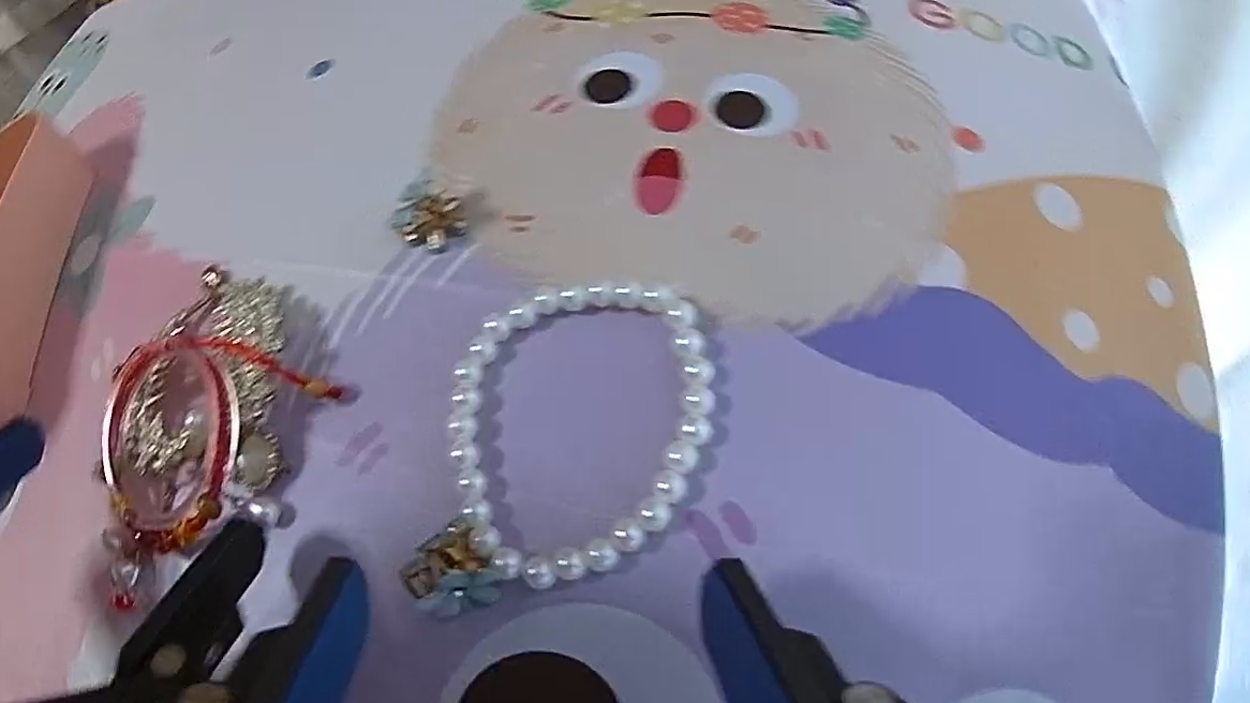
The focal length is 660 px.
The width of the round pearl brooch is 2.4 inches.
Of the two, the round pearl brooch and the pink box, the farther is the pink box.
